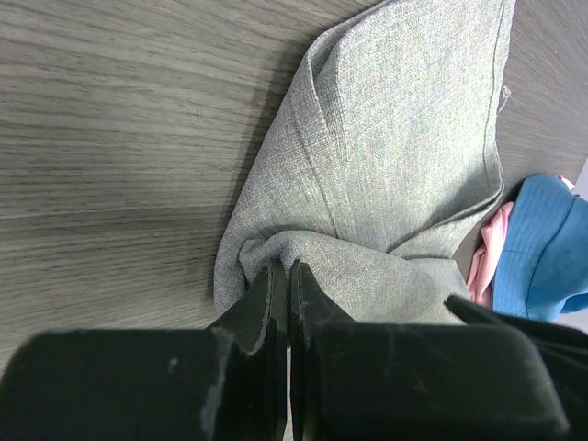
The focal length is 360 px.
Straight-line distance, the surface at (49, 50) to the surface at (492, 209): 0.397m.
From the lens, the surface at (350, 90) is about 0.164m away.
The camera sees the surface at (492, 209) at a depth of 0.378m.
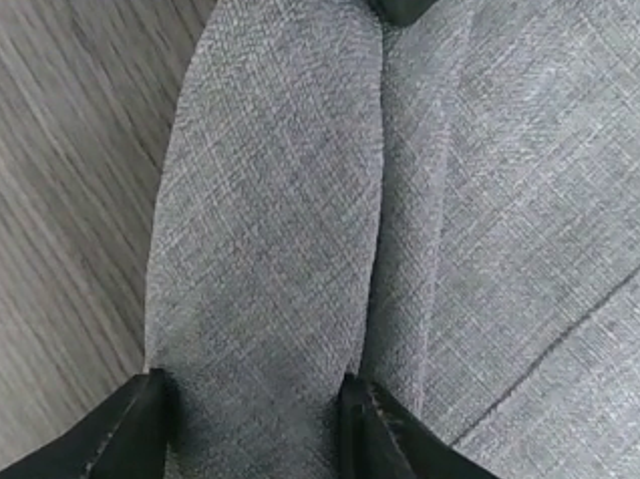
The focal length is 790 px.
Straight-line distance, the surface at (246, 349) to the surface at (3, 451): 0.053m.
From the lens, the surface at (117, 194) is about 0.146m away.
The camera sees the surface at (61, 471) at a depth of 0.092m.
